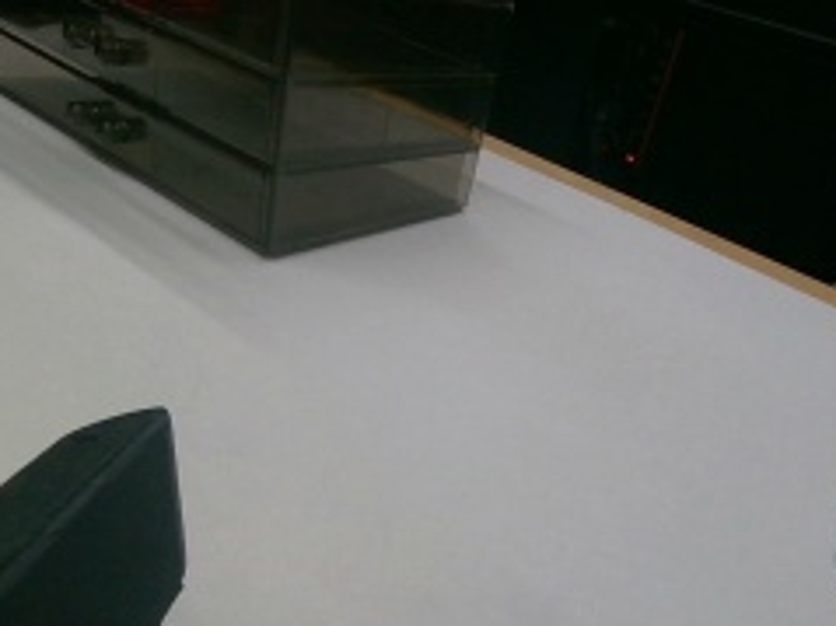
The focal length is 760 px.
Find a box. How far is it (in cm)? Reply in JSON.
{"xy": [250, 92], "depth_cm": 28.1}
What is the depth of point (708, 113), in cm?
187.2
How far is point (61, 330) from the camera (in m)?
0.235
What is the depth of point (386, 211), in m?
0.350
